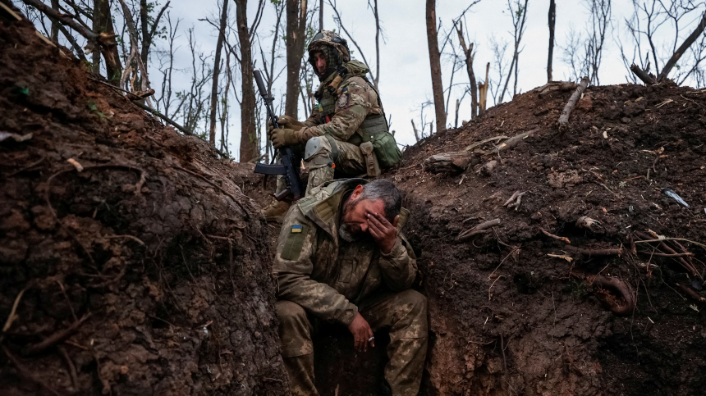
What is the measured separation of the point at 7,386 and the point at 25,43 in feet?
4.43

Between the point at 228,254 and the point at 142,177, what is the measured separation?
2.02 ft

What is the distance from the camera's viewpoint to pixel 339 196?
10.7 ft

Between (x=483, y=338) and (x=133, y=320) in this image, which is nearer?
(x=133, y=320)

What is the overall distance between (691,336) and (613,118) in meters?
2.57

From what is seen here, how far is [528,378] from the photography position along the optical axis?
2.99 meters

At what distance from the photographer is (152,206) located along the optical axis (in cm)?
204

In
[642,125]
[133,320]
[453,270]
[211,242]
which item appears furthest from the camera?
[642,125]

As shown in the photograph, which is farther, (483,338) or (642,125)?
(642,125)

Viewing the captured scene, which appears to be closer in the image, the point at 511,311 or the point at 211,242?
the point at 211,242

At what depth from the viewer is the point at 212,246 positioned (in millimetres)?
2281

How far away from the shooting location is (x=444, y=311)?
336cm

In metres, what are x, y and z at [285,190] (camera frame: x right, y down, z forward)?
(-0.77, -0.08, 5.27)

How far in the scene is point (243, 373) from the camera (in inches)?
90.4

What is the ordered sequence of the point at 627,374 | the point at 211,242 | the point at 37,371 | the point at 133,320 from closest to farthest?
the point at 37,371 < the point at 133,320 < the point at 211,242 < the point at 627,374

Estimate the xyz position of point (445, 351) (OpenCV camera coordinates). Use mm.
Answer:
(651, 1082, 3254)

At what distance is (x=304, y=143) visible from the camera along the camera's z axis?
5.21m

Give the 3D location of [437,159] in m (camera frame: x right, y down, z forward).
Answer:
(0.85, -0.39, 4.64)

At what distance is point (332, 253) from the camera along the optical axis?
3193 millimetres

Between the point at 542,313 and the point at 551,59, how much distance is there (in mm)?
9306

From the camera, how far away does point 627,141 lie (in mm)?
4324

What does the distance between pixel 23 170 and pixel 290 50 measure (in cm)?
751

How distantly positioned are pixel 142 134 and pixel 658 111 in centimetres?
474
